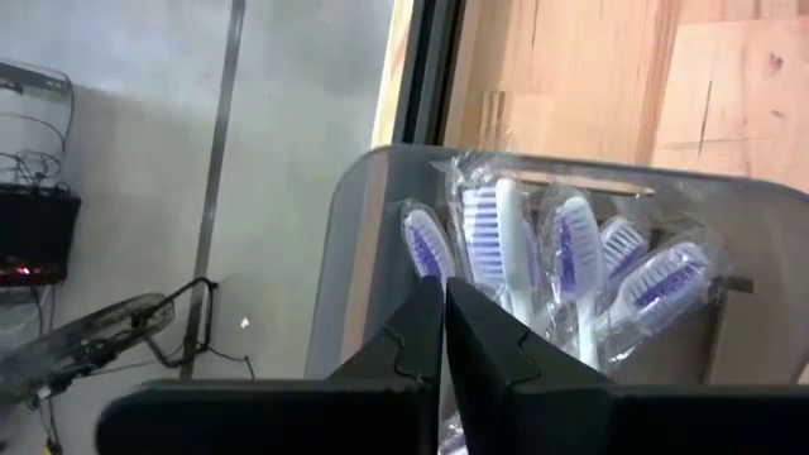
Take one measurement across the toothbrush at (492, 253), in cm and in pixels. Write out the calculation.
Real size ≈ 1.7 cm
Edge pixels: (468, 256), (526, 250)
Size in the image = √((526 - 468)² + (256 - 250)²) = 58 px
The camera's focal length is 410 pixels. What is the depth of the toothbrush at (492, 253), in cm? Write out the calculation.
Depth = focal length · real size / size in the image = 410 · 1.7 / 58 = 12.0 cm
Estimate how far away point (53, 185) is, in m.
2.112
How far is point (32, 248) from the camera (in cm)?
196.3
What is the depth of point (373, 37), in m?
1.299
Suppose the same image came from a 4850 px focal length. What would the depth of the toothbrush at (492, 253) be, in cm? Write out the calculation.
Depth = focal length · real size / size in the image = 4850 · 1.7 / 58 = 142.2 cm
